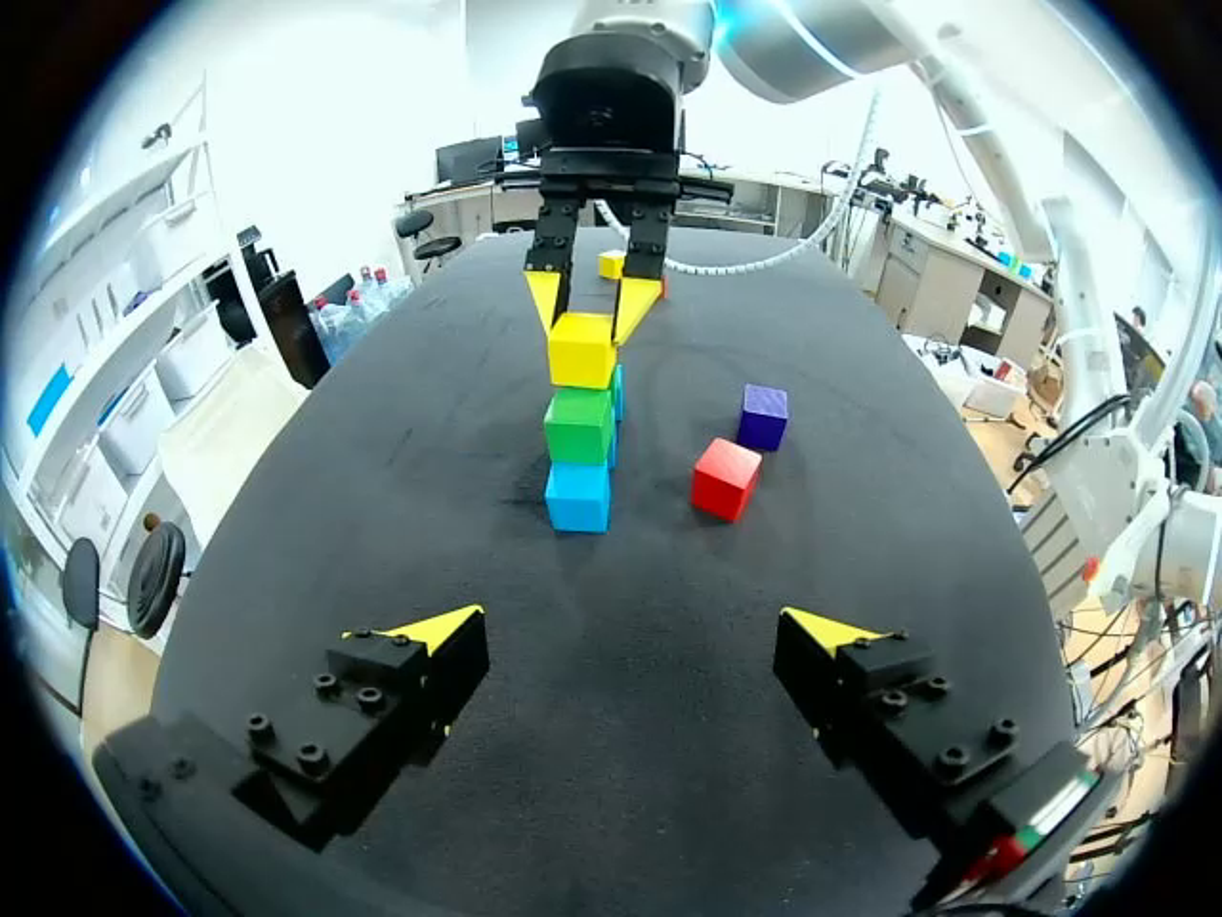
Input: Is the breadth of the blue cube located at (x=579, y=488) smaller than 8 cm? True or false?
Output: True.
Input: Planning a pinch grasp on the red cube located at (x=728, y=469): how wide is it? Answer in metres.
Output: 0.03
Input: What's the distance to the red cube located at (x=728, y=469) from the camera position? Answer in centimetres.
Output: 21
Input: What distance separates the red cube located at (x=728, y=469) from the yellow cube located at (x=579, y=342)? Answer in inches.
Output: 4
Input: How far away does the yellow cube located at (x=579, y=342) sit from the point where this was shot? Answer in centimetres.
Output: 19
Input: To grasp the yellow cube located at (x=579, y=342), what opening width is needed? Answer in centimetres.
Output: 3
